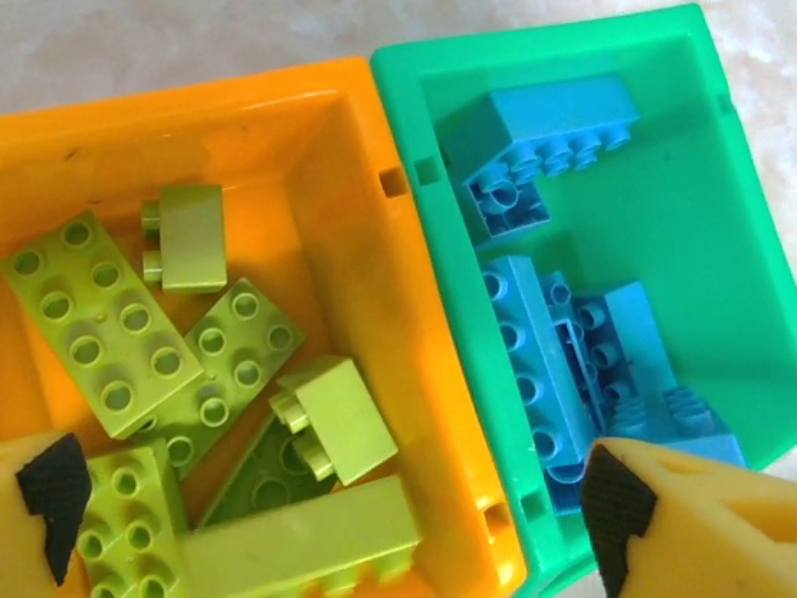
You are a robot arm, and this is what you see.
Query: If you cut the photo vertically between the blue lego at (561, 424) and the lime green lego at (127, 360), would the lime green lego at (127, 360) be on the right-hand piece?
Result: no
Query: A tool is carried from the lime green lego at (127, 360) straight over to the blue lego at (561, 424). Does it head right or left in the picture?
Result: right
